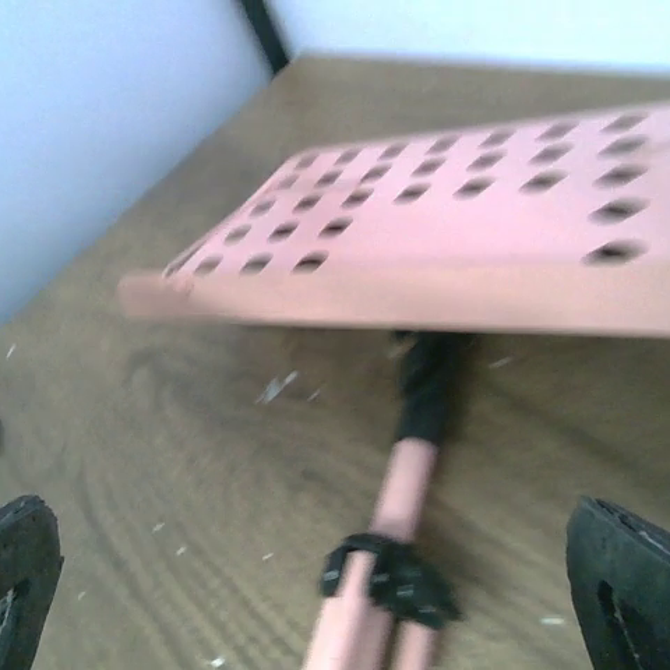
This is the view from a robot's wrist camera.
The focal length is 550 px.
> Which way is the pink pole @ (352, 631), left or right of the gripper jaws?
[A] right
[B] left
A
> How far in the gripper's pointing direction does the pink pole @ (352, 631) lie beyond the fingertips?
[A] 7.6 cm
[B] 1.8 cm
[C] 3.7 cm
A
